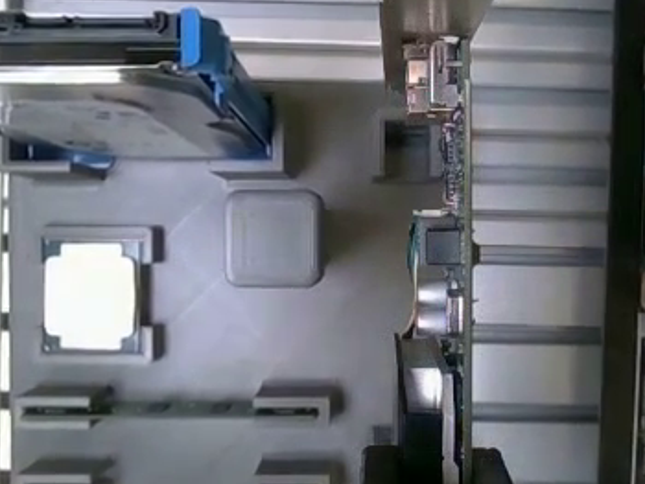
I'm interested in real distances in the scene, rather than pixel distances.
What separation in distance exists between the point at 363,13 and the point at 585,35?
0.11 m

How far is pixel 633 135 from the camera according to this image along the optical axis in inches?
12.91

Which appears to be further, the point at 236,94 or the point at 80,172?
the point at 80,172

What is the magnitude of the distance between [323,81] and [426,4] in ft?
0.68

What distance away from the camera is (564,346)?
35.3cm

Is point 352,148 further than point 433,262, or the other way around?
point 352,148

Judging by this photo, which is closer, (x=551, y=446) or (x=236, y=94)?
(x=236, y=94)

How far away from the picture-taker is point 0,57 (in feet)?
0.69

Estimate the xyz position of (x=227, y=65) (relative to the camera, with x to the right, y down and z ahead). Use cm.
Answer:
(-2.7, -5.2, 21.6)

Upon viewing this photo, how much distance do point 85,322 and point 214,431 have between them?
8.0cm

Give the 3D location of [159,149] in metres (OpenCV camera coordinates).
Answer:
(-0.071, -0.041, 0.328)

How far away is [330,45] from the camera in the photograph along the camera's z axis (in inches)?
14.21

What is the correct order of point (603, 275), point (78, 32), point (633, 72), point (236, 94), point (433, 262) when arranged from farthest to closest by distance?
point (603, 275), point (633, 72), point (236, 94), point (78, 32), point (433, 262)

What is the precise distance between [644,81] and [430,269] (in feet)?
0.70

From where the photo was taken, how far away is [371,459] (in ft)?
0.49

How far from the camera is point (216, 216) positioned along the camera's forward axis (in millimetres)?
358

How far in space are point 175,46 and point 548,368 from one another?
0.793 ft

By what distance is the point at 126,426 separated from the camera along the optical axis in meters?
0.36

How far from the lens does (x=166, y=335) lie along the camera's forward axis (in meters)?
0.36

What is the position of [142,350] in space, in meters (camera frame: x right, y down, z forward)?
(-0.084, 0.051, 0.350)

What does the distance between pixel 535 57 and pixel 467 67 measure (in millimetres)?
210

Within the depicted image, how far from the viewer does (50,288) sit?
13.74 inches

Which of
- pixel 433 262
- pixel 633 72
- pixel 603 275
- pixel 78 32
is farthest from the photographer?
pixel 603 275
